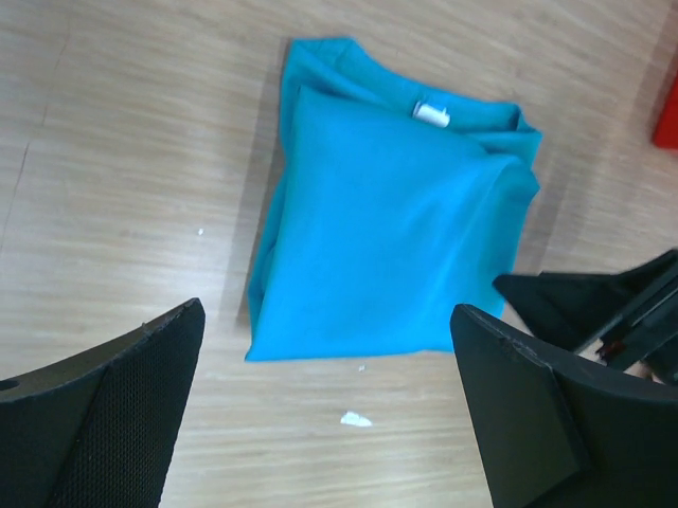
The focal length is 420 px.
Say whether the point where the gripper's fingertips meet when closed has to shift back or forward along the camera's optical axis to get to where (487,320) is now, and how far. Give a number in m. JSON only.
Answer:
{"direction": "back", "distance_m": 0.030}

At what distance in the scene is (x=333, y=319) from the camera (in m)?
0.296

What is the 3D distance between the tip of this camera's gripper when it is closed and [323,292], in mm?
138

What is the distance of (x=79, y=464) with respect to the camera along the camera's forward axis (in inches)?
2.91

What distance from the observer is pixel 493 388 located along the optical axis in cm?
11.1

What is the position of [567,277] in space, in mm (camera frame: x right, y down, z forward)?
(157, 15, 285)

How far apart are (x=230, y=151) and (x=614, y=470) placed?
0.852 feet

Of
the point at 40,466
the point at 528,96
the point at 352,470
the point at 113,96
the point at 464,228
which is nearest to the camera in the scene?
the point at 40,466

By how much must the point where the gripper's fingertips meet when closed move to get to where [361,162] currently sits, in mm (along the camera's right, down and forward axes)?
(18, -81, 130)

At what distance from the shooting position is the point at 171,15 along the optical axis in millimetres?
240

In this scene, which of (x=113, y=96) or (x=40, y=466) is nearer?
(x=40, y=466)

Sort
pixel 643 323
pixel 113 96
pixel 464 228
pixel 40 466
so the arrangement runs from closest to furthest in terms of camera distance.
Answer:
pixel 40 466
pixel 113 96
pixel 643 323
pixel 464 228

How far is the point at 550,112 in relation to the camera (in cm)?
36.4

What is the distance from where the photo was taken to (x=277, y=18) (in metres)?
0.261

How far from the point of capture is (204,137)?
26.5 cm

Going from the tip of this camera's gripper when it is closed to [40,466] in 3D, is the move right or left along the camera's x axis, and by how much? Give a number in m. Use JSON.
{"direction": "left", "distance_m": 0.043}

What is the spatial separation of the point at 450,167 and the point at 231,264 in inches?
6.89

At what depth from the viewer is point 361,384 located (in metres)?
0.372

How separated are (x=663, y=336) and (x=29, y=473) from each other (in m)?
0.319

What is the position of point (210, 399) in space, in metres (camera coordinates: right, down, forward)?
(-0.100, 0.111, 0.320)

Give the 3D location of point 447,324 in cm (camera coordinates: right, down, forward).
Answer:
(8.7, 5.5, 33.8)

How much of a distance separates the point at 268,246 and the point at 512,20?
0.260 metres

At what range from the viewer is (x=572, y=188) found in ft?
1.318

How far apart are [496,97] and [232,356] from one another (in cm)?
29.5

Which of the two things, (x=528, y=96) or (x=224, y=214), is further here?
(x=528, y=96)

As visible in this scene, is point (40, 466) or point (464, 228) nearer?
point (40, 466)

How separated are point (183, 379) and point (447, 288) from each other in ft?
0.791
